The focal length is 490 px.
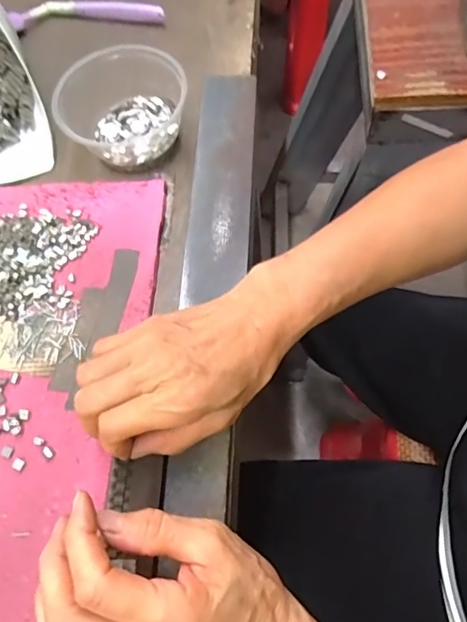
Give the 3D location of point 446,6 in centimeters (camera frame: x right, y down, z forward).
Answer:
(22.2, -31.9, 50.9)

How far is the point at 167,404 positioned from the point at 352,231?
6.20 inches

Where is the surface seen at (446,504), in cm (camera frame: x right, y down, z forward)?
(18.6, 17.0, 42.7)

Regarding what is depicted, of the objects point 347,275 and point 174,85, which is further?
point 174,85

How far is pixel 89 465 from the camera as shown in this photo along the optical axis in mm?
313

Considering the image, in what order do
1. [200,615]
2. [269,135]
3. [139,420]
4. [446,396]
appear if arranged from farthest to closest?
[269,135] > [446,396] > [139,420] > [200,615]

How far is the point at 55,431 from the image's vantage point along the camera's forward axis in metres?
0.32

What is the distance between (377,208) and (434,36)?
1.008ft

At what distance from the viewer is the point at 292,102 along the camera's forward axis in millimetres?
1317

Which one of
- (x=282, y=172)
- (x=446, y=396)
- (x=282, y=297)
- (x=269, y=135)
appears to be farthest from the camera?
(x=269, y=135)

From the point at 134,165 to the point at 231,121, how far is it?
0.09 m

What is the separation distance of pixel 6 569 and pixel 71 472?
65 mm

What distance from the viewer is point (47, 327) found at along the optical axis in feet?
1.16

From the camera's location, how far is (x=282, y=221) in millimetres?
990

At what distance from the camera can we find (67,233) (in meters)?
0.38

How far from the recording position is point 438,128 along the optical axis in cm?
50.9

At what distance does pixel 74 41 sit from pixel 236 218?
285mm

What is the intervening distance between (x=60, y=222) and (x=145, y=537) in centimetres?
25.0

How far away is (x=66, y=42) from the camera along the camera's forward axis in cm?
49.8

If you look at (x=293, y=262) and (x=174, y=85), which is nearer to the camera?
(x=293, y=262)

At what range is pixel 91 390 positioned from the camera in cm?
27.0

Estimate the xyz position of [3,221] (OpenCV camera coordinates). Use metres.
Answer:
(-0.185, -0.072, 0.391)
